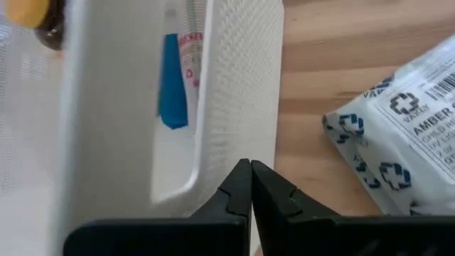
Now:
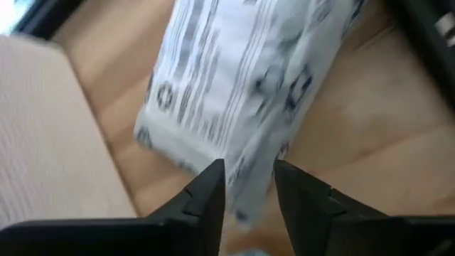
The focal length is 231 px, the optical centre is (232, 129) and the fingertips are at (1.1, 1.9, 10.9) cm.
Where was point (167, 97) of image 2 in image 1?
[408, 105]
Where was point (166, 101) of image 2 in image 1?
[404, 107]
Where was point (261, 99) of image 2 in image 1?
out of view
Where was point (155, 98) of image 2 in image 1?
[388, 98]
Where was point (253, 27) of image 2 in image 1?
out of view
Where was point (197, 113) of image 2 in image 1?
[446, 136]
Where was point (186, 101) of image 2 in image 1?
[437, 120]
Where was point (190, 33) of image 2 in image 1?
out of view
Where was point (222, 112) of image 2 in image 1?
out of view
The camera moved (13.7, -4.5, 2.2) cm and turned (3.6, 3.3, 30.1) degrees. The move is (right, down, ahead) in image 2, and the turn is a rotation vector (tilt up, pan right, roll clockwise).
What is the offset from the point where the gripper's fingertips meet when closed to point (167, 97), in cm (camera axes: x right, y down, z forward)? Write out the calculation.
Match in image 1: (408, 105)
Lens distortion: small
Without the rotation = (408, 105) rotated by (-3.6, -3.3, -30.1) degrees = (356, 42)
Parallax in x = 356 - 167 = 189 px
Pixels from centre = 356 - 232 = 124 px
Depth = (focal length × move right - pixels from centre × move ahead) / parallax = (231 × 13.7 - 124 × 2.2) / 189 = (3164.7 - 272.8) / 189 = 2891.9 / 189 = 15.3 cm
Right of the camera = (x - centre x) × depth / focal length = (167 - 232) × 15.3 / 231 = -4.3 cm
Down from the camera = (y - centre y) × depth / focal length = (97 - 129) × 15.3 / 231 = -2.1 cm
From the fingertips = (right, down, depth) - fingertips = (-4.3, -2.1, 15.3) - (1.1, 1.9, 10.9) = (-5.4, -4.0, 4.4) cm
If I closed now, would that point be between the fingertips? no
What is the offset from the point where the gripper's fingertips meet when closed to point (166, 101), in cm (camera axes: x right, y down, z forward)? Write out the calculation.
Match in image 1: (404, 107)
Lens distortion: small
Without the rotation = (404, 107) rotated by (-3.6, -3.3, -30.1) degrees = (354, 46)
Parallax in x = 354 - 166 = 188 px
Pixels from centre = 354 - 232 = 122 px
Depth = (focal length × move right - pixels from centre × move ahead) / parallax = (231 × 13.7 - 122 × 2.2) / 188 = (3164.7 - 268.4) / 188 = 2896.3 / 188 = 15.4 cm
Right of the camera = (x - centre x) × depth / focal length = (166 - 232) × 15.4 / 231 = -4.4 cm
Down from the camera = (y - centre y) × depth / focal length = (101 - 129) × 15.4 / 231 = -1.9 cm
From the fingertips = (right, down, depth) - fingertips = (-4.4, -1.9, 15.4) - (1.1, 1.9, 10.9) = (-5.5, -3.8, 4.5) cm
If I closed now, would that point be between the fingertips? no
